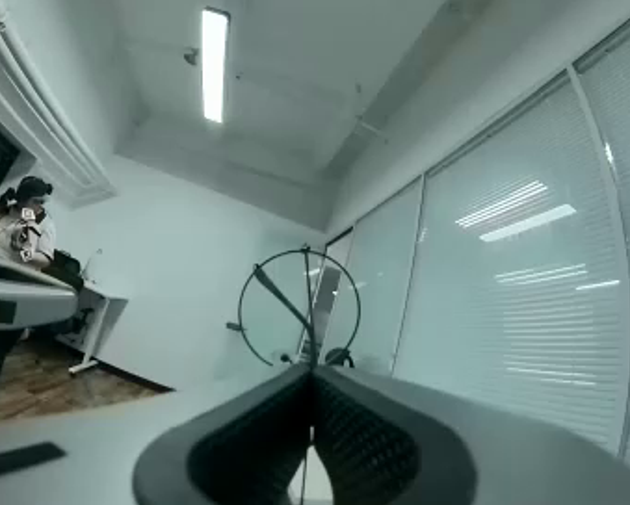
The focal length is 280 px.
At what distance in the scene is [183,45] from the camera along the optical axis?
2352mm

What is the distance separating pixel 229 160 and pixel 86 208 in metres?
2.04

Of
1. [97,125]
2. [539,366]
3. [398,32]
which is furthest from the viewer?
[97,125]

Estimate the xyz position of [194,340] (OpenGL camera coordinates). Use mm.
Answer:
(-1427, -1054, -3144)

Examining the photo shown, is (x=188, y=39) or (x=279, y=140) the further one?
(x=279, y=140)

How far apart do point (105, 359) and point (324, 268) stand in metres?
2.94

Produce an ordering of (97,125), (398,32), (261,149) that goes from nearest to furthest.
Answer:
(398,32) < (97,125) < (261,149)

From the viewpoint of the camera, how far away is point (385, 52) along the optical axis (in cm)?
207.8

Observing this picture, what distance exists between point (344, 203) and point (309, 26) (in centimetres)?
210.0

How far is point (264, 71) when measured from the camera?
8.605ft

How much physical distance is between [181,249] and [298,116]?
2.18 m

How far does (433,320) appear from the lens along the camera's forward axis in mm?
1321

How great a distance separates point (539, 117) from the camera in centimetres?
97.9

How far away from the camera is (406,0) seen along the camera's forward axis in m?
1.58

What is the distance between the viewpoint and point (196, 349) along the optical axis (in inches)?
123.01

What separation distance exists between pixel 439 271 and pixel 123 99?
13.315ft

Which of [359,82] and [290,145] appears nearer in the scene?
[359,82]

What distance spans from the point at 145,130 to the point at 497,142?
4276 mm

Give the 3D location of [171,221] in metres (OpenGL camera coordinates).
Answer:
(-1.818, 0.371, -3.344)

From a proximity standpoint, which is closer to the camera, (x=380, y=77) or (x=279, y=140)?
(x=380, y=77)

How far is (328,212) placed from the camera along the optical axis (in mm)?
4088

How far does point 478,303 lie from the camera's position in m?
1.09

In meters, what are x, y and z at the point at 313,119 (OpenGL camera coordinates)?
(-0.031, 1.600, -3.156)
